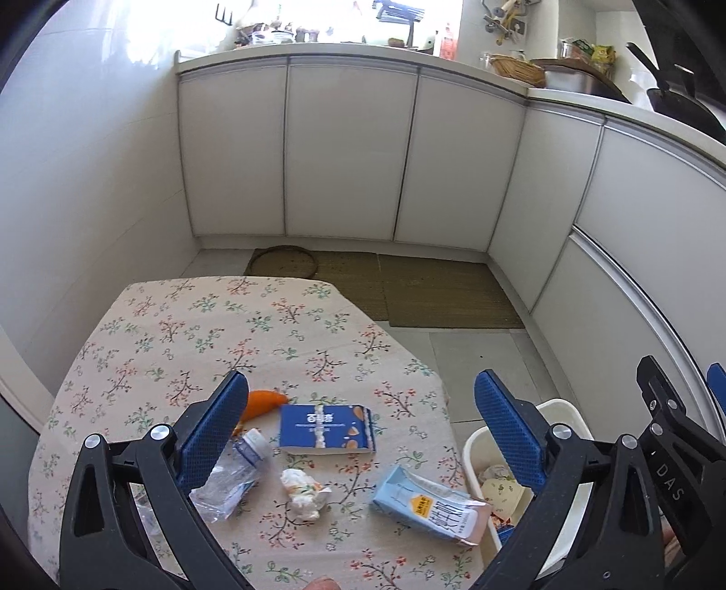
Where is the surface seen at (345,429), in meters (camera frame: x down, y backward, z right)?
(0.144, -0.281, -0.020)

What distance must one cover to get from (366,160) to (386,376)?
720mm

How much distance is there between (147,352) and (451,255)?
3.515 feet

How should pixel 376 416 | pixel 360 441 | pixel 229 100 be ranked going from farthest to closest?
pixel 229 100 → pixel 376 416 → pixel 360 441

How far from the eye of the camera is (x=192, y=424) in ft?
0.226

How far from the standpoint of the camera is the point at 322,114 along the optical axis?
0.728 meters

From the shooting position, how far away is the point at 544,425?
0.068 meters

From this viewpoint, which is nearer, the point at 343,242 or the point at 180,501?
the point at 180,501

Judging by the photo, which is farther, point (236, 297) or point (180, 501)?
point (236, 297)

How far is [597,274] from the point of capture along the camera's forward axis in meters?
0.492

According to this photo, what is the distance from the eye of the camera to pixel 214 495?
0.185 metres

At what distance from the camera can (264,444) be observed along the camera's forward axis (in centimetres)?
23.9

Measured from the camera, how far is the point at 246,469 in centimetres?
21.4

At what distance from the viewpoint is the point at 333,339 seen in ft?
1.339

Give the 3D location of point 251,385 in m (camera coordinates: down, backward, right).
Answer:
(0.114, -0.326, -0.143)

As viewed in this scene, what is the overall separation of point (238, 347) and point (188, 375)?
8.4cm

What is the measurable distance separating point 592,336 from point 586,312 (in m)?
0.064

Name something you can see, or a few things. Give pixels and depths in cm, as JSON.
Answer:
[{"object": "milk carton", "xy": [430, 508], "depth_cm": 20.8}, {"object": "worktop", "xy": [180, 326], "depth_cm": 37.2}]
